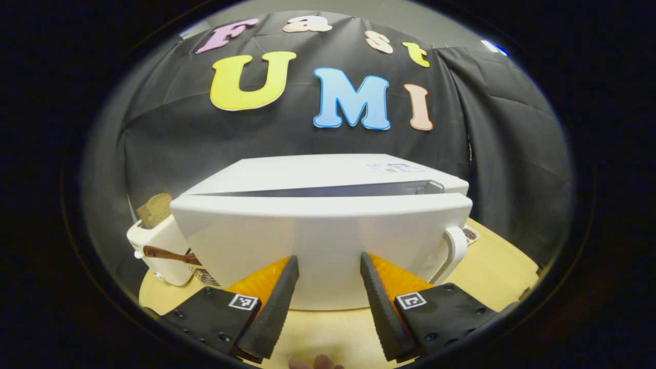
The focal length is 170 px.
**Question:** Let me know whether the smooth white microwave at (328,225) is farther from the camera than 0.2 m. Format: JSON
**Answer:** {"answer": false}

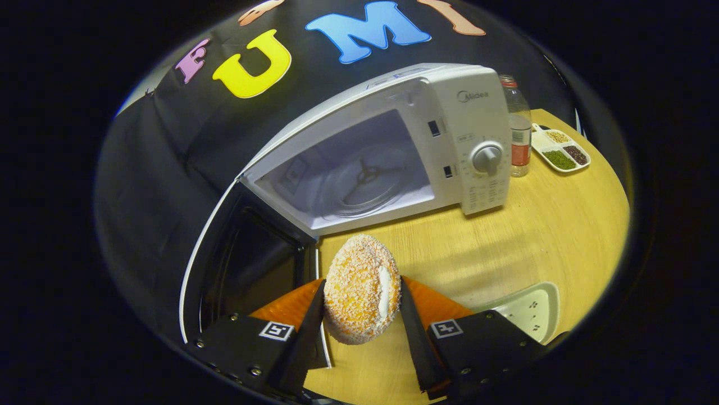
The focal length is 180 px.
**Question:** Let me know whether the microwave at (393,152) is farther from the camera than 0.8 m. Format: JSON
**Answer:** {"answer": false}

